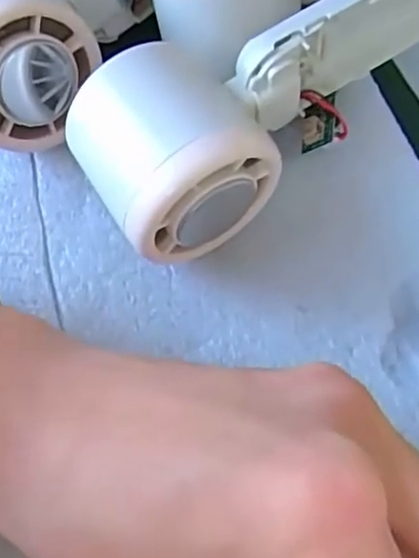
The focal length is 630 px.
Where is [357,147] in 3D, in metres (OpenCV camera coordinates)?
(0.056, -0.050, 0.241)

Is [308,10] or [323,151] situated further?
[323,151]

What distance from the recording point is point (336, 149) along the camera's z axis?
241mm

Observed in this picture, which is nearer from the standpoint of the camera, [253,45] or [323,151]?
[253,45]

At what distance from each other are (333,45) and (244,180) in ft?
0.23

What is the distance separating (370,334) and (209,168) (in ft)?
0.27

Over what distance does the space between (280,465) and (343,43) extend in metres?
0.17

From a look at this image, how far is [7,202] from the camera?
0.774ft

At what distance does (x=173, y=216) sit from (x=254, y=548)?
0.10 metres

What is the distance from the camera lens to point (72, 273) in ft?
0.73

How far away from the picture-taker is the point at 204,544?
0.13 m

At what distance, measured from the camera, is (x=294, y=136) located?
255mm

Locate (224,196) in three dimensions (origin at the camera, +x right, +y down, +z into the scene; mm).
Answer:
(4, -26, 200)

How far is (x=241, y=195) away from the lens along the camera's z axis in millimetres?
206

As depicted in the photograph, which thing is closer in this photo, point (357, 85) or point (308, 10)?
point (308, 10)

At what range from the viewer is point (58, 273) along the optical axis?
0.22m

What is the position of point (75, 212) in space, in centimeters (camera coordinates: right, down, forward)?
(-5.1, -2.5, 23.7)

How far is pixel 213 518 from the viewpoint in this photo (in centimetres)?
12.5

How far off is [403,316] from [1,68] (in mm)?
164

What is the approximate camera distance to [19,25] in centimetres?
21.0

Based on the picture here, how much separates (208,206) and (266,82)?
1.82 inches
